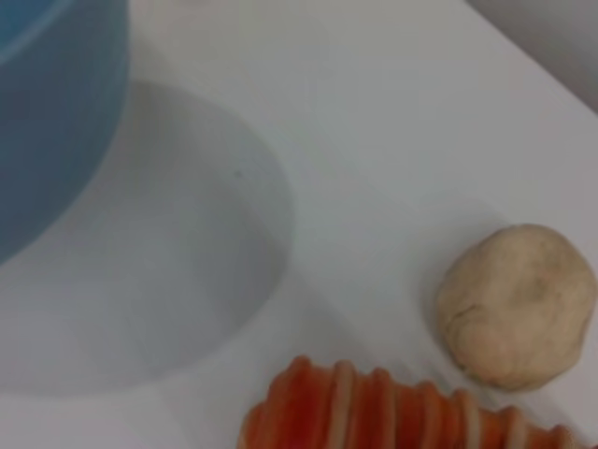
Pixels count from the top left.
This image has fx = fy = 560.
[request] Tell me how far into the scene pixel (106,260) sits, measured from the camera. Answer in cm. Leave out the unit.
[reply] 22.5
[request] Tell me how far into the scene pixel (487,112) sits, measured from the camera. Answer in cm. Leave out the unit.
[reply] 29.5
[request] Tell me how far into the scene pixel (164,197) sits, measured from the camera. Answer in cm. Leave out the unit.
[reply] 24.3
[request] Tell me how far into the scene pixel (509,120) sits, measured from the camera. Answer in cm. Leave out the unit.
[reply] 29.5
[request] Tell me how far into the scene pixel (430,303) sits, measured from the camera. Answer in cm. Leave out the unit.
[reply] 23.5
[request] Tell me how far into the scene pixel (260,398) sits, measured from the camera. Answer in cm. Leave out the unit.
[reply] 20.6
